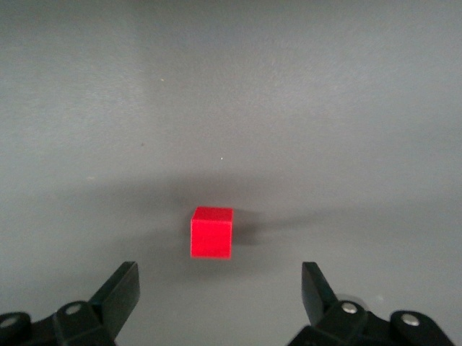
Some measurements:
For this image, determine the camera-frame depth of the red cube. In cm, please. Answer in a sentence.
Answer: From the viewpoint of this photo, the red cube is 23.6 centimeters away.
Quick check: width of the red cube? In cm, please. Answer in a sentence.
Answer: The red cube is approximately 3.6 centimeters in width.
